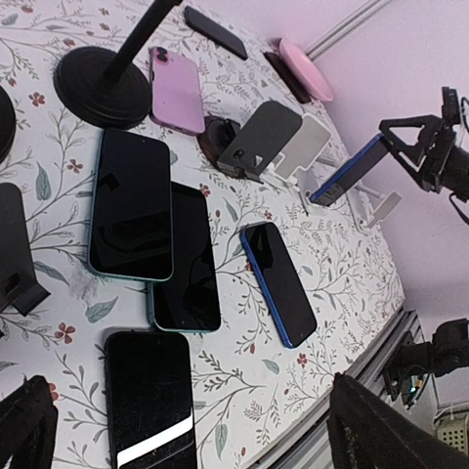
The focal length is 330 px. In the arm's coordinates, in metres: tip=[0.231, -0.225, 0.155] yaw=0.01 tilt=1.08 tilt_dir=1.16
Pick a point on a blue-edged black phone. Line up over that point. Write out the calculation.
Blue-edged black phone: pixel (262, 239)
Going straight down, the gripper lands at: (58, 388)
Error right in the image ≈ 0.208 m
Error up in the image ≈ 0.173 m
Image right, in the arm's axes = (cos(yaw), sin(yaw)) = (cos(0.01), sin(0.01)) = (1.000, 0.010)
Image up, in the arm's axes = (-sin(yaw), cos(yaw)) = (-0.010, 1.000)
Move = error right · image right + error up · image up = 0.208 · (1.000, 0.010) + 0.173 · (-0.010, 1.000) = (0.206, 0.175) m
New position = tip + move = (0.231, -0.225) + (0.206, 0.175) = (0.437, -0.050) m
Distance to move = √(0.206² + 0.175²) = 0.270 m
Already lined up (within 0.02 m)? 0.270 ≥ 0.02, so no
